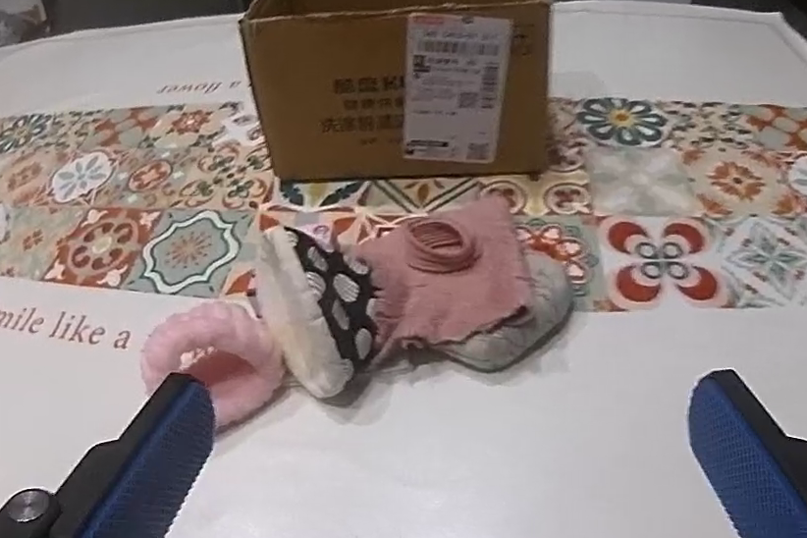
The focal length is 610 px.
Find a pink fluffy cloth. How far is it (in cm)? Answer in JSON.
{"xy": [214, 343], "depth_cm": 31.1}
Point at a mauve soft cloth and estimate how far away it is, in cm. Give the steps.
Position in the image: (449, 272)
Edges: (375, 297), (522, 253)
Span in the image = sqrt((522 - 375)^2 + (297 - 253)^2) = 153 px
True span: about 9.6 cm
Depth = focal length * true span / span in the image = 610 * 9.6 / 153 = 38.3 cm
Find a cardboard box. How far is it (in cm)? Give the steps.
Position in the image: (400, 64)
Edges: (249, 72), (548, 61)
Span in the image = sqrt((548 - 249)^2 + (72 - 61)^2) = 299 px
True span: about 22.8 cm
Depth = focal length * true span / span in the image = 610 * 22.8 / 299 = 46.5 cm
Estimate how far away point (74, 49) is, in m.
0.852
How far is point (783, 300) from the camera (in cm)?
37.9
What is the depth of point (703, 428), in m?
0.107
